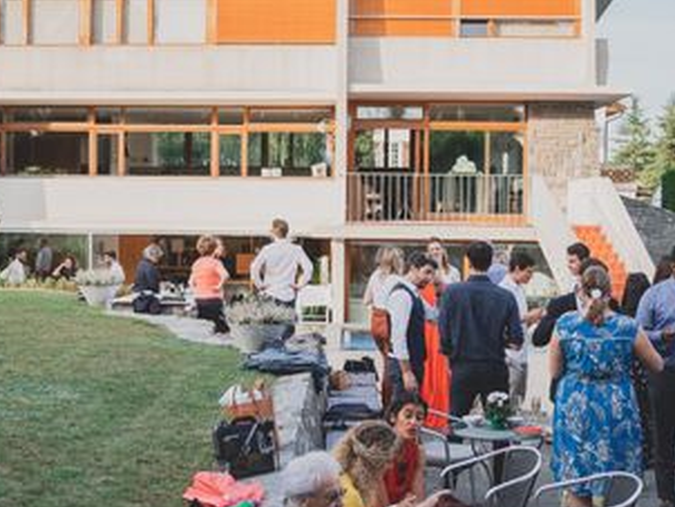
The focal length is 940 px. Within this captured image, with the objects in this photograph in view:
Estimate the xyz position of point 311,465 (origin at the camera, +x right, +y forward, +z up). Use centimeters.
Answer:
(-11, 396, -89)

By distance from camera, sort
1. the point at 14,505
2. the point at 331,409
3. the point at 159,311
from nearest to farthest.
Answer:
the point at 14,505, the point at 331,409, the point at 159,311

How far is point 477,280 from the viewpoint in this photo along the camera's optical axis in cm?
745

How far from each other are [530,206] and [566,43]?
3.82 meters

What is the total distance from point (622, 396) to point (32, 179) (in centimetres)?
1906

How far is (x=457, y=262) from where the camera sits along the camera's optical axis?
21630 mm

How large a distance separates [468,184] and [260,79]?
5337 mm

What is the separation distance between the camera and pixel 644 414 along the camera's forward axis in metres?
8.09

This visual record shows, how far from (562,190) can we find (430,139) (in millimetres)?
3197

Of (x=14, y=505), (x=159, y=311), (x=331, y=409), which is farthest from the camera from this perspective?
(x=159, y=311)

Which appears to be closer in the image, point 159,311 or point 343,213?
point 159,311

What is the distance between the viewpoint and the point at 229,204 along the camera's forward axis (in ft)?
71.5

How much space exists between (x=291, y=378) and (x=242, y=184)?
12774mm

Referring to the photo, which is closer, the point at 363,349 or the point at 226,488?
the point at 226,488

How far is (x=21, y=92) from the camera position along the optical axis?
2191cm

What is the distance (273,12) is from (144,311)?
9.18 metres

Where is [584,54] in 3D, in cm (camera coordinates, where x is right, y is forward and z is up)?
(545, 2070, 439)

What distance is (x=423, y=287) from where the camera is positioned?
9.15m

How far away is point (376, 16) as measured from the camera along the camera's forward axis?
21.0m

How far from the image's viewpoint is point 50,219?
22290 millimetres

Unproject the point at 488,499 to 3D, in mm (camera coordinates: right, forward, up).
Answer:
(839, 5230, -1367)

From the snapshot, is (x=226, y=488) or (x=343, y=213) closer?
(x=226, y=488)

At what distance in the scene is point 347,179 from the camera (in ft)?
68.1
